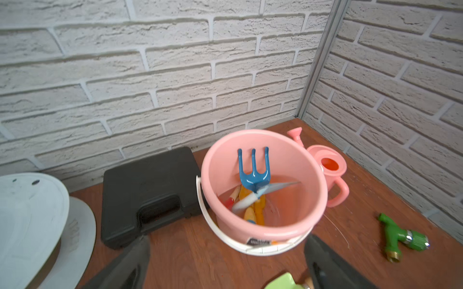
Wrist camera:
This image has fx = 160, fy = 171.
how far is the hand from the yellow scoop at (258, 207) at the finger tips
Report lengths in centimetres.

About 31.4 cm.

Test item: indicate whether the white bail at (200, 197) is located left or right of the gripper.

Left.

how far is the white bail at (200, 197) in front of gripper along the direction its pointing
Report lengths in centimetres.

About 15.3 cm.

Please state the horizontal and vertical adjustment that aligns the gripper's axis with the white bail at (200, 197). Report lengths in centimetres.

Left 4.9 cm; down 11.2 cm.

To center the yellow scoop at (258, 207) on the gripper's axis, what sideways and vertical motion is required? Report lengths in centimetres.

Right 7.1 cm; down 20.8 cm.

